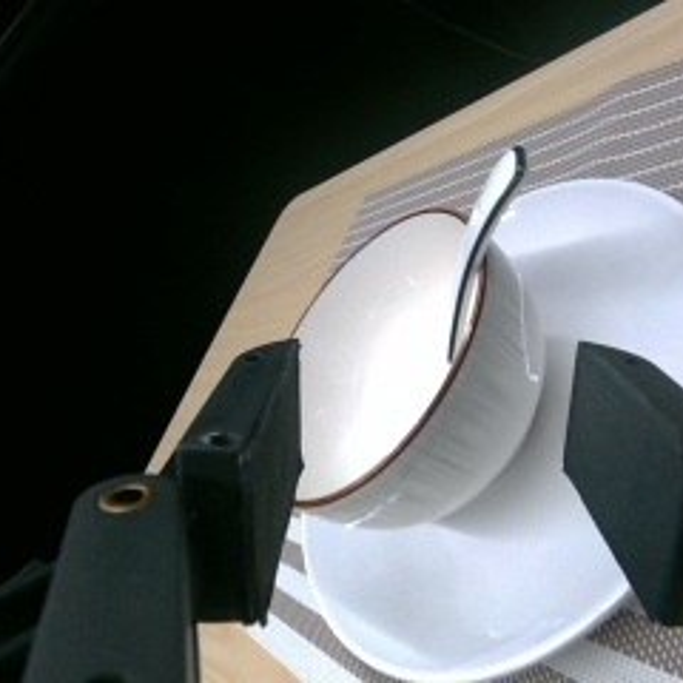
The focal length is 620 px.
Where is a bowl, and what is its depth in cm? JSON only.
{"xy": [399, 448], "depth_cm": 16.9}
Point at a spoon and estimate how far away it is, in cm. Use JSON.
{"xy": [502, 177], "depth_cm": 16.8}
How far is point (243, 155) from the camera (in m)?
1.237
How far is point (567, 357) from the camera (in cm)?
23.1
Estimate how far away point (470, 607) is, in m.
0.202
